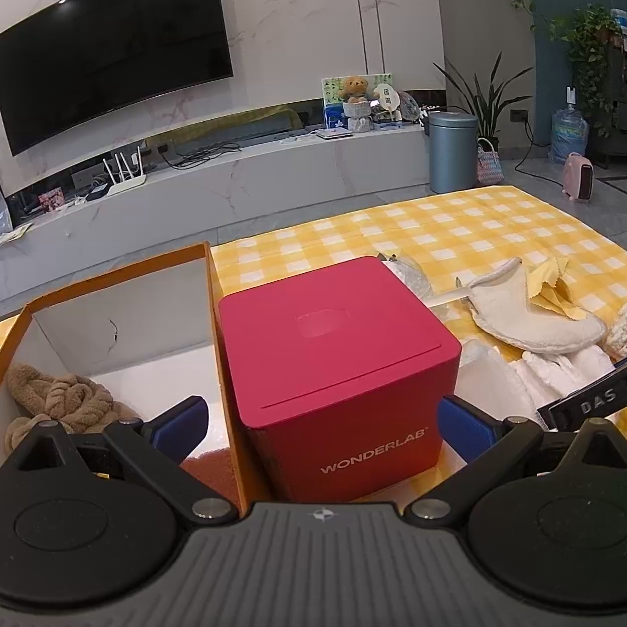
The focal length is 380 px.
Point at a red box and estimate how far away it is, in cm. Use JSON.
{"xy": [341, 371], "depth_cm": 18.3}
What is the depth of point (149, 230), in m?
1.56
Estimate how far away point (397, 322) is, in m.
0.21
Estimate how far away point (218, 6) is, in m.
1.20
